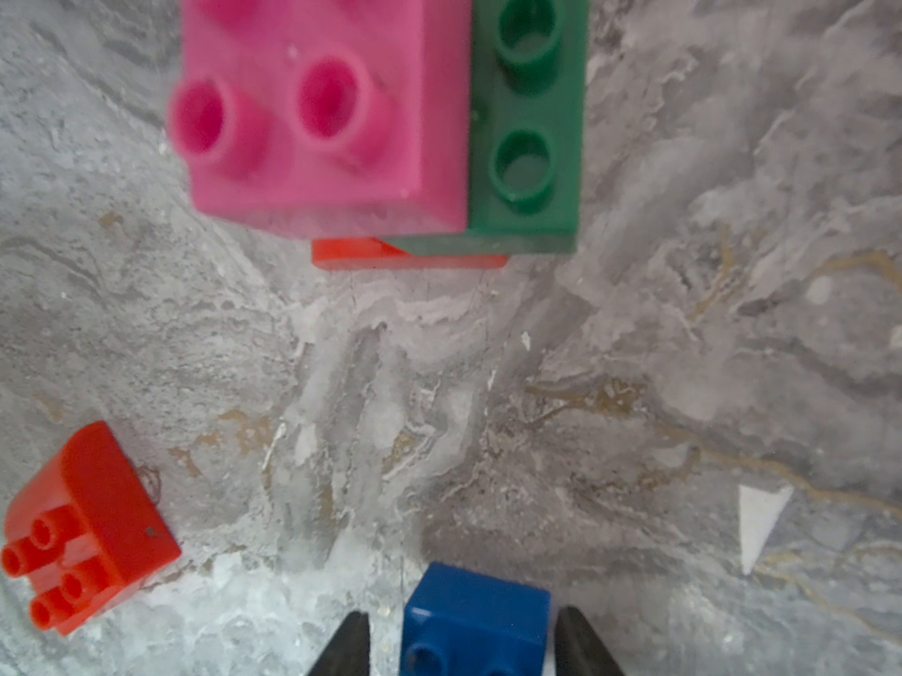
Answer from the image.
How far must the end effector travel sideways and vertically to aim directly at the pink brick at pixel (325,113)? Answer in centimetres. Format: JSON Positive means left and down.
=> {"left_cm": 1.7, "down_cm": -9.2}
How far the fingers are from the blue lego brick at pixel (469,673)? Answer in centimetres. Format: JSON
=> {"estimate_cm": 0.8}
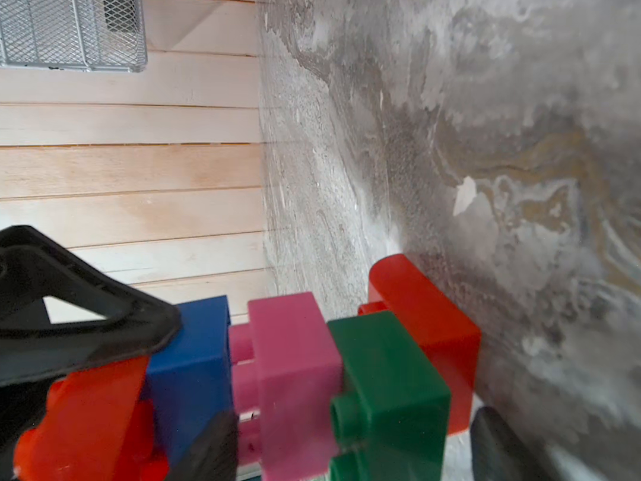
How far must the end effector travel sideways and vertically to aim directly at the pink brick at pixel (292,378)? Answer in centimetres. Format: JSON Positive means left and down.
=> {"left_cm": 1.4, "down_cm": -2.2}
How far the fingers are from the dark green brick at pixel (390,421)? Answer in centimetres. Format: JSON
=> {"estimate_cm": 2.4}
